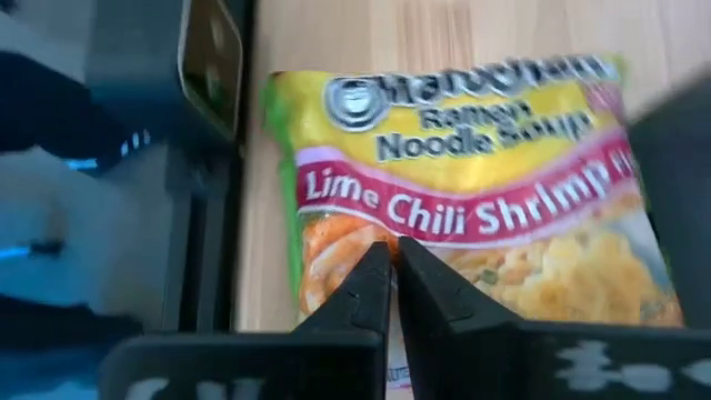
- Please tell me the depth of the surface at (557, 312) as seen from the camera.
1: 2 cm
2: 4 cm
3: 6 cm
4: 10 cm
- 4
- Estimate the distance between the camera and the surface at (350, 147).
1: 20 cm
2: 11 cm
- 2
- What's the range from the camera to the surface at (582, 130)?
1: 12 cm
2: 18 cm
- 1
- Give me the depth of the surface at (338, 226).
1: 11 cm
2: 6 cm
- 1
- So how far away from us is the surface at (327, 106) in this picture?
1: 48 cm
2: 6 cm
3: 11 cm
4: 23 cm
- 3
